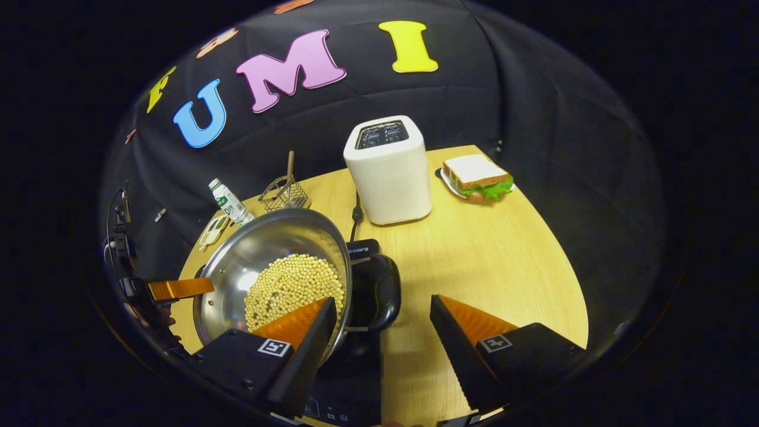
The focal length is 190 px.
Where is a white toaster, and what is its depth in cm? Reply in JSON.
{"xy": [388, 170], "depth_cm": 26.6}
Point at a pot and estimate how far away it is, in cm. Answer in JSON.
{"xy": [279, 279], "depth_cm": 24.9}
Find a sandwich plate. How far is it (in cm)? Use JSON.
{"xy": [476, 178], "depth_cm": 30.4}
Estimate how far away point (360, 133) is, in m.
0.351
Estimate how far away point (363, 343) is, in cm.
17.0
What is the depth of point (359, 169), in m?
0.268
